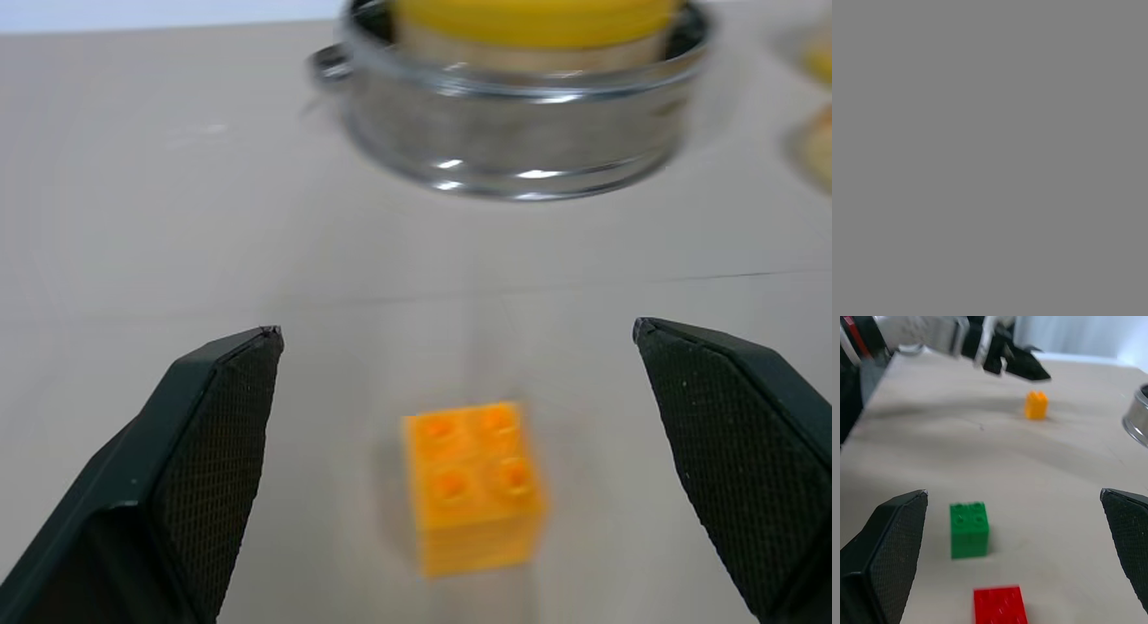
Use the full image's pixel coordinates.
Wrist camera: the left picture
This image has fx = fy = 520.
Operator: Any idea how wide the orange-yellow cube at (x=471, y=485) is?
[a] 1.3 inches [b] 2.5 inches
Robot: [a]
Operator: Calculate the distance from the orange-yellow cube at (x=471, y=485) to the steel pot at (x=520, y=124).
[a] 7.4 inches [b] 35.2 inches [c] 16.1 inches [d] 3.4 inches
Robot: [a]
Operator: How big is the orange-yellow cube at (x=471, y=485) along its longest side?
[a] 0.6 inches [b] 1.8 inches [c] 3.2 inches [d] 1.0 inches
Robot: [b]
Operator: closest to cam between the steel pot at (x=520, y=124) and the orange-yellow cube at (x=471, y=485)?
[a] the steel pot [b] the orange-yellow cube
Robot: [b]
